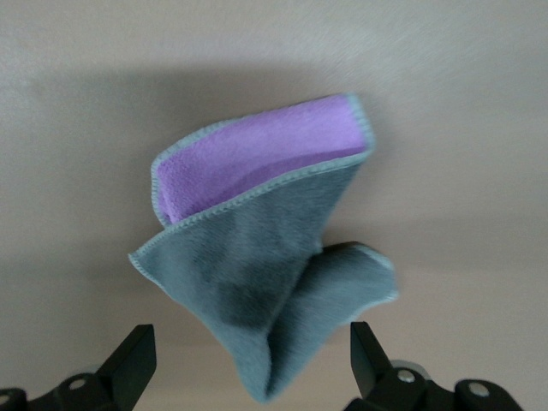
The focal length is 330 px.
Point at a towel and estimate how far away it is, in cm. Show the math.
Position in the image: (248, 188)
Edge pixels: (183, 304), (372, 146)
Span in pixels = sqrt((372 - 183)^2 + (304 - 146)^2) = 246 px
Physical span ≈ 15.0 cm
Depth = focal length * physical span / span in pixels = 330 * 15.0 / 246 = 20.1 cm
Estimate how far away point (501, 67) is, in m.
0.176
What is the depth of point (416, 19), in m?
0.169
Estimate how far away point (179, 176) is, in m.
0.200
